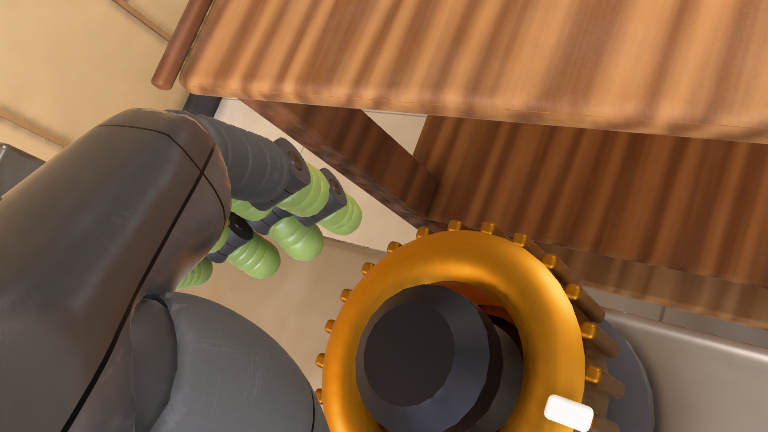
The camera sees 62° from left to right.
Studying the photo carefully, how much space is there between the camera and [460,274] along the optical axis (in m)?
0.248

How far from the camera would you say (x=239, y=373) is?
3.86 inches

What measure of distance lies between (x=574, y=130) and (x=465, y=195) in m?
0.162

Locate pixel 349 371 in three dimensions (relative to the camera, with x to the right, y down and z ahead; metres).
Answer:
(-0.014, 0.062, 0.256)

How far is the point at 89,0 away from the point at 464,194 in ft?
4.456

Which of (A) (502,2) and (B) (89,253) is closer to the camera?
(B) (89,253)

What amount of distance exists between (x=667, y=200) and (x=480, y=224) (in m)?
0.225

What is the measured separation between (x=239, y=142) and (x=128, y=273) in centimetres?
6.5

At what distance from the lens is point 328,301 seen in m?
0.424

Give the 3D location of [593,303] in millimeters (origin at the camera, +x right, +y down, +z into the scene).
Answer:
(77, 32, 236)

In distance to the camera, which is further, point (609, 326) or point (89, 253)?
point (609, 326)

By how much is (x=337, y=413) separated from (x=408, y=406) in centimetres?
4.7

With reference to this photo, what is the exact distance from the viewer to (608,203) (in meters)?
0.756

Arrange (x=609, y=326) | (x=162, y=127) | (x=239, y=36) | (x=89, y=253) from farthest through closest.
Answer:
(x=239, y=36) → (x=609, y=326) → (x=162, y=127) → (x=89, y=253)

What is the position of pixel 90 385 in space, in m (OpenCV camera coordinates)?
(-0.036, 0.021, 0.078)

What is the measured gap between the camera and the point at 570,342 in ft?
0.709

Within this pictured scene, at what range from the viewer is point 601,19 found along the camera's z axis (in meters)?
0.401

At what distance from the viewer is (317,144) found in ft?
2.401

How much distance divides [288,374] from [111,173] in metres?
0.044

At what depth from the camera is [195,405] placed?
0.093 m

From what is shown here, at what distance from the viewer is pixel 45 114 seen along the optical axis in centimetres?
168.7

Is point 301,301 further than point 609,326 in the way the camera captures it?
Yes

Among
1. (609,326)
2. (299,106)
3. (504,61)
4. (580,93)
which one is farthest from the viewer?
(299,106)
